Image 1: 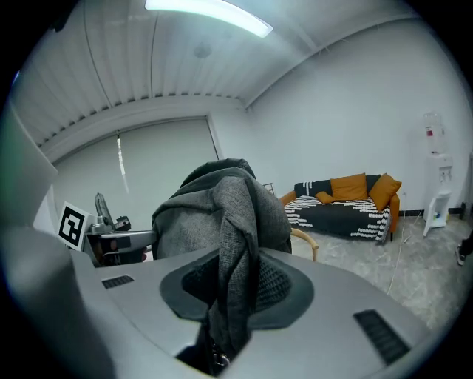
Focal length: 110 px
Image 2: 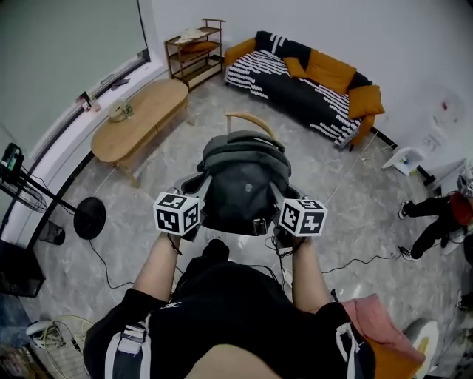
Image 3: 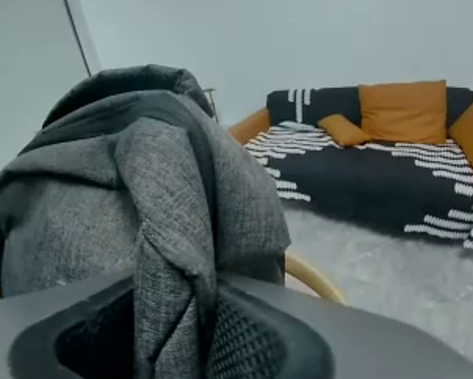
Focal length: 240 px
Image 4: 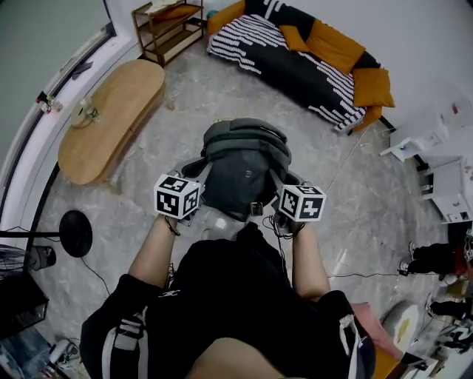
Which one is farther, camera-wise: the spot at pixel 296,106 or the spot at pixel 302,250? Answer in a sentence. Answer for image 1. I think the spot at pixel 296,106.
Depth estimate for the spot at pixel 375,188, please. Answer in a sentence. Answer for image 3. It's roughly 1.5 metres from the lens.
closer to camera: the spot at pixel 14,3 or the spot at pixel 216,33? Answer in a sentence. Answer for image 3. Pretty sure it's the spot at pixel 14,3.
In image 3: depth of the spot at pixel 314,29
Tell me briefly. 1.8 metres, roughly.
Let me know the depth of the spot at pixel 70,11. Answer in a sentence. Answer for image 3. It's about 1.4 metres away.
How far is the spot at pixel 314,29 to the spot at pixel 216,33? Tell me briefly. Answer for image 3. 1.1 metres or so.
